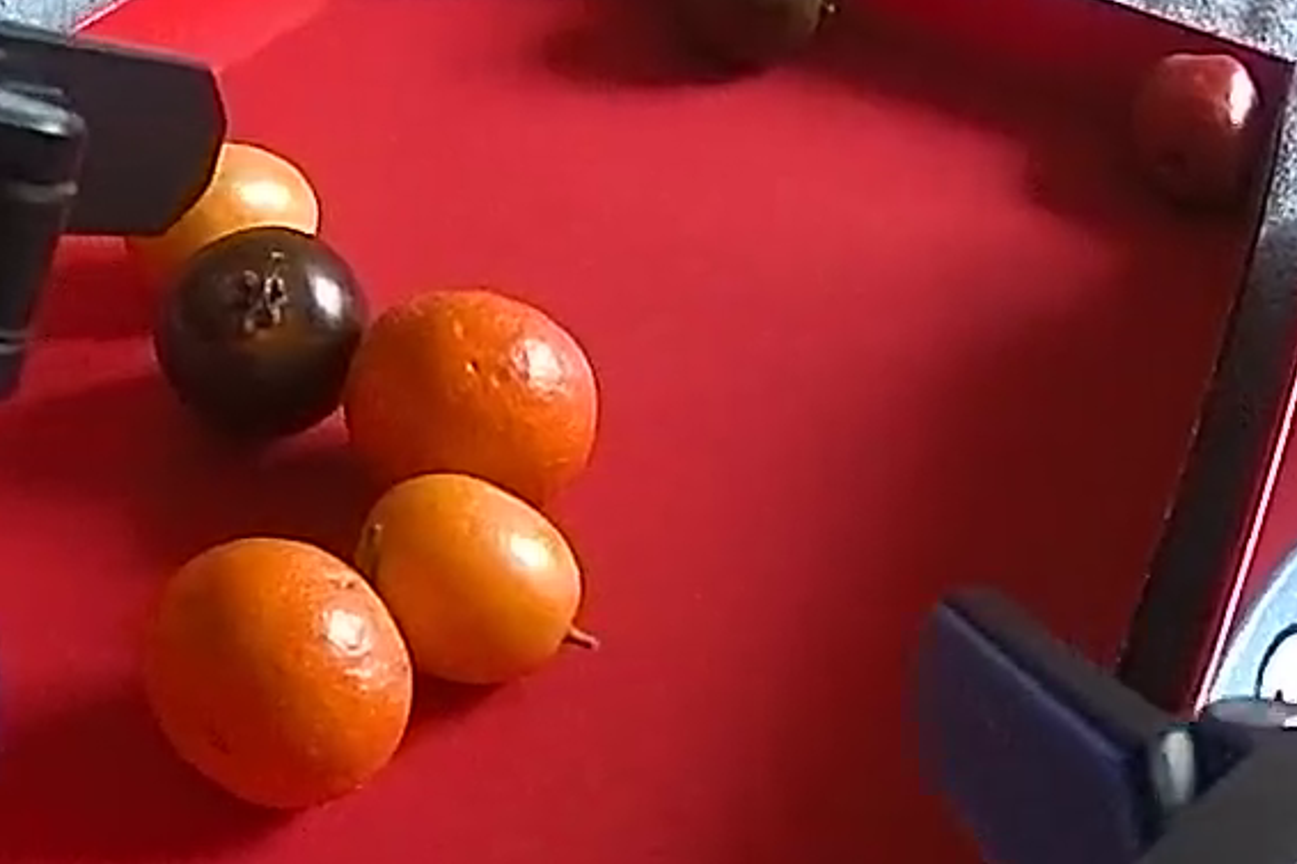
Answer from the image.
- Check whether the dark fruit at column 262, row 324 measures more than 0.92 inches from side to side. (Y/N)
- Y
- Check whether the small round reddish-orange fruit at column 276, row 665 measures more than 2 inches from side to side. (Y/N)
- N
